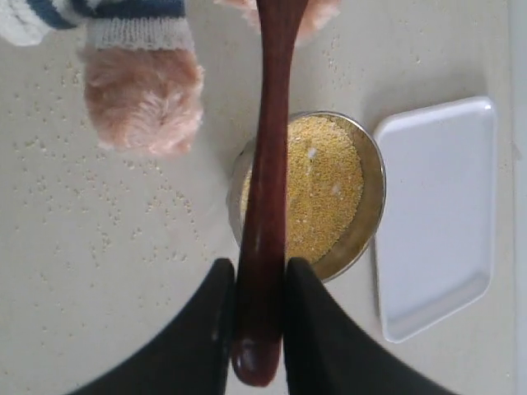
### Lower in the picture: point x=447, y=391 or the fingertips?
Point x=447, y=391 is lower in the picture.

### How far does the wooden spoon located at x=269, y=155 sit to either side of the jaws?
Probably 0.3 centimeters right.

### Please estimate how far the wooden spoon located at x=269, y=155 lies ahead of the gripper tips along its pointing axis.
0.6 centimeters ahead.

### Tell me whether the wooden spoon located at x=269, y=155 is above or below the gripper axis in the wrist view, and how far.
3.9 centimeters up in the wrist view.

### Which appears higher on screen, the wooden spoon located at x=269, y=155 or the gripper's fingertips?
In the picture, the wooden spoon located at x=269, y=155 appears higher than the gripper's fingertips.

